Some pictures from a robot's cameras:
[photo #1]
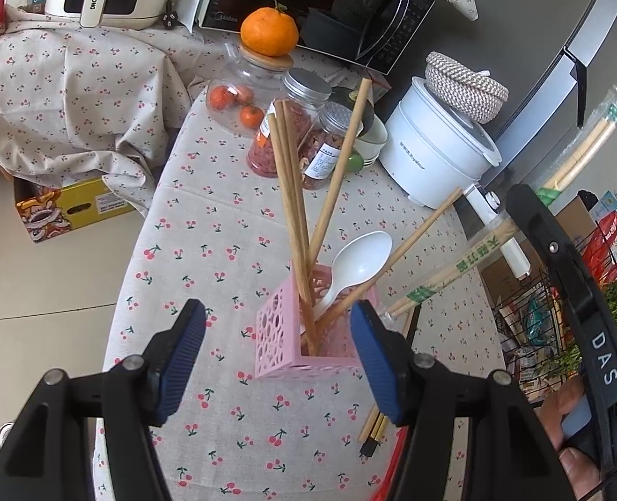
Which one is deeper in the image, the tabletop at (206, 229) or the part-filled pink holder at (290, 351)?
the tabletop
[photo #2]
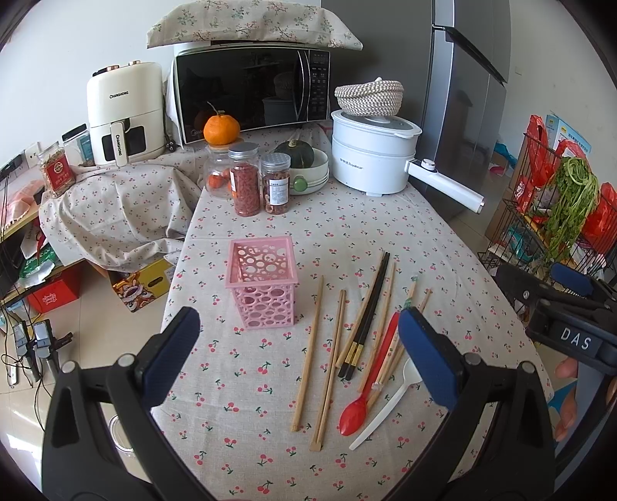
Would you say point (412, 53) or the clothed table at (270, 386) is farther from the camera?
point (412, 53)
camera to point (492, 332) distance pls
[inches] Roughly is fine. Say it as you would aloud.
eleven inches
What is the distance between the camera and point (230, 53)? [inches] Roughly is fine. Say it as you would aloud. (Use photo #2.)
seventeen inches
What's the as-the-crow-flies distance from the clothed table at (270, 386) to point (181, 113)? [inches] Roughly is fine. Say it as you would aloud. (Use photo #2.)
twenty-three inches
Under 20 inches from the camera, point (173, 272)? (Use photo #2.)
no
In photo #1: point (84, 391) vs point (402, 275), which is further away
point (402, 275)
